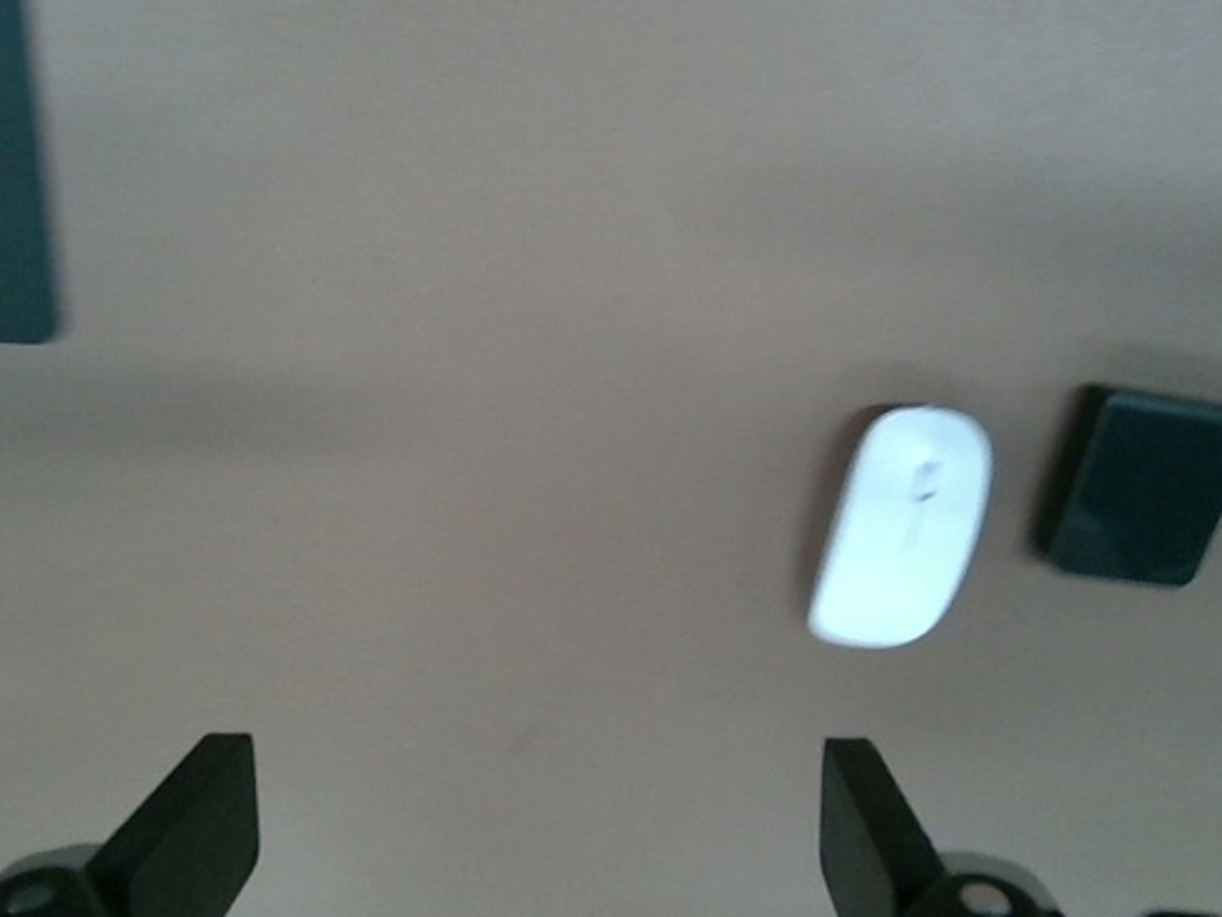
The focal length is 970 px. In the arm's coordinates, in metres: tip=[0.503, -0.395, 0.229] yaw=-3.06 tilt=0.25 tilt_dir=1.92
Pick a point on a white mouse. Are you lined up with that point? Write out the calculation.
White mouse: pixel (902, 538)
Spot straight below the gripper: (532, 391)
Error right in the image ≈ 0.150 m
Error up in the image ≈ -0.061 m
Image right, in the arm's axes = (cos(yaw), sin(yaw)) = (cos(-3.06), sin(-3.06)) = (-0.997, -0.082)
Image up, in the arm's axes = (-sin(yaw), cos(yaw)) = (0.082, -0.997)
Move = error right × image right + error up × image up = 0.150 × (-0.997, -0.082) + (-0.061) × (0.082, -0.997) = (-0.155, 0.049) m
New position = tip + move = (0.503, -0.395) + (-0.155, 0.049) = (0.348, -0.346) m
Distance to move = √((-0.155)² + 0.049²) = 0.163 m
Lined up (within 0.02 m)? 0.163 ≥ 0.02, so no
